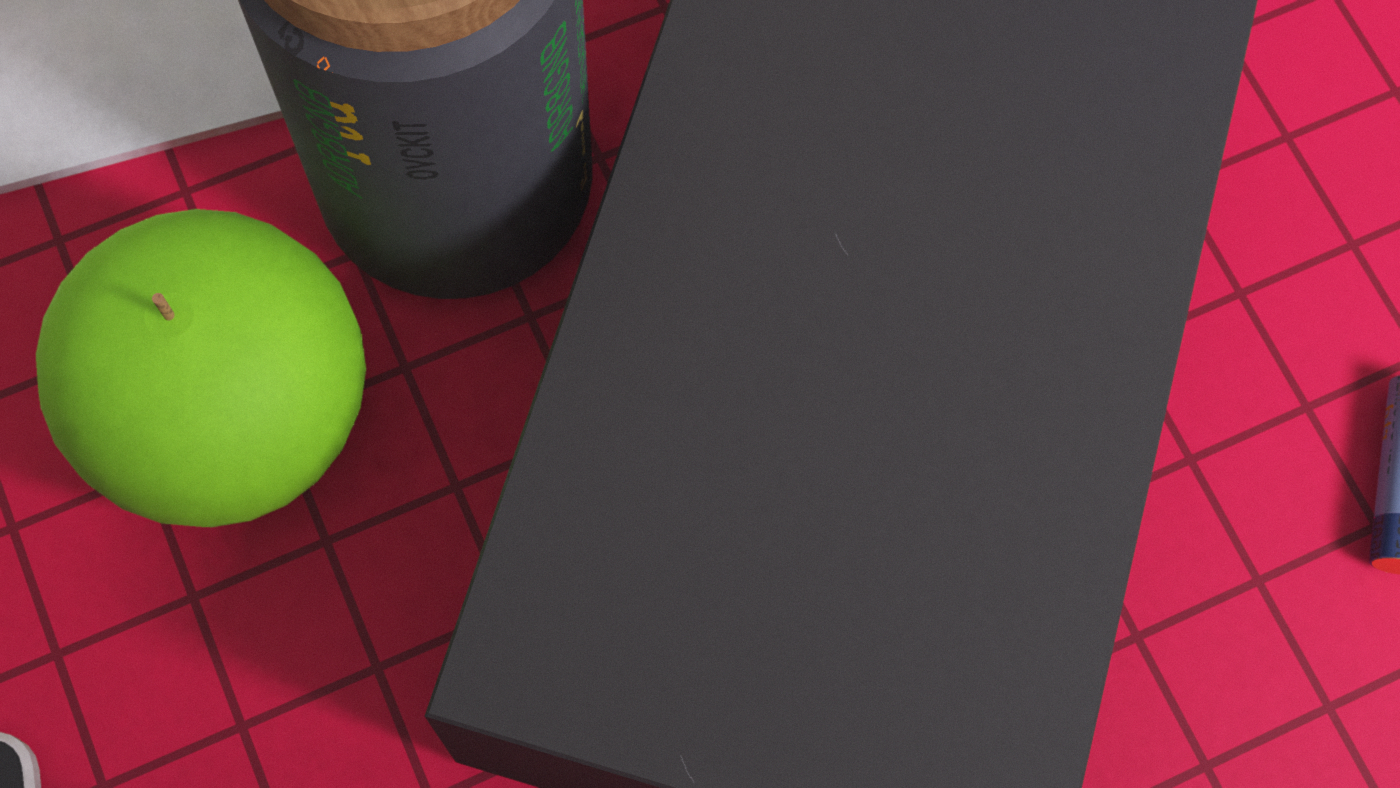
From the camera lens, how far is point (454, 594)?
0.469m

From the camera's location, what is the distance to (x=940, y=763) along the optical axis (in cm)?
38.8

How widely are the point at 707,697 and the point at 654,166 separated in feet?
0.403

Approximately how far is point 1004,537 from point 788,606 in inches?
1.94

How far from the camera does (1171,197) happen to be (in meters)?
0.432

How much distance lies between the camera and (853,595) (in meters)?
0.399

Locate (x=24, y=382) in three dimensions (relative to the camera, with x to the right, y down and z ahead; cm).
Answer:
(-17.4, -0.3, 48.3)

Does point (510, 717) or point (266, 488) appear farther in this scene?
point (266, 488)

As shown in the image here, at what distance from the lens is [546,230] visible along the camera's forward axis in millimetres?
473

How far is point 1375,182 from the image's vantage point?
1.683ft

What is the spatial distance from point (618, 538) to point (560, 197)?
0.339ft

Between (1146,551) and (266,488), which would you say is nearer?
(266,488)

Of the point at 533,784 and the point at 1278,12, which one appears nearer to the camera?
the point at 533,784

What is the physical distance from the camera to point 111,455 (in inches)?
16.52

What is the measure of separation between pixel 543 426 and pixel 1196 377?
18.5 cm

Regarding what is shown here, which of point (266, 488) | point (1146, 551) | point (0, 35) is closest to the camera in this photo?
point (266, 488)

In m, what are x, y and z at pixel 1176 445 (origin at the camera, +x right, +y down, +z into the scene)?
(0.124, 0.013, 0.487)

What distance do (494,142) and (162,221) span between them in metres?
0.084

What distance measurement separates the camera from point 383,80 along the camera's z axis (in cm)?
37.7

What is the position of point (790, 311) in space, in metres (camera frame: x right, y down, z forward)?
(0.020, -0.018, 0.420)

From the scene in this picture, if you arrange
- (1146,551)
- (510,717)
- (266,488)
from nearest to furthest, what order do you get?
(510,717) → (266,488) → (1146,551)

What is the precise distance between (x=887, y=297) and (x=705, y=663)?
9.3 cm

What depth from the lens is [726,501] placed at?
40.5cm
